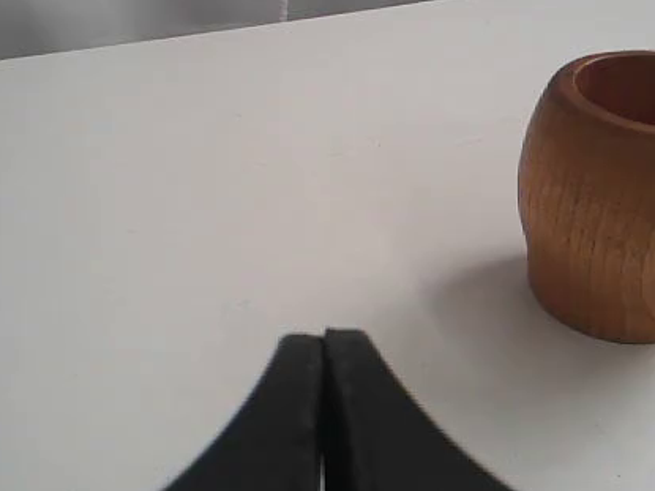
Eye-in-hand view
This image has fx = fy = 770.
| the mortar depth value | 275 millimeters |
| the mortar left/right of gripper | right |
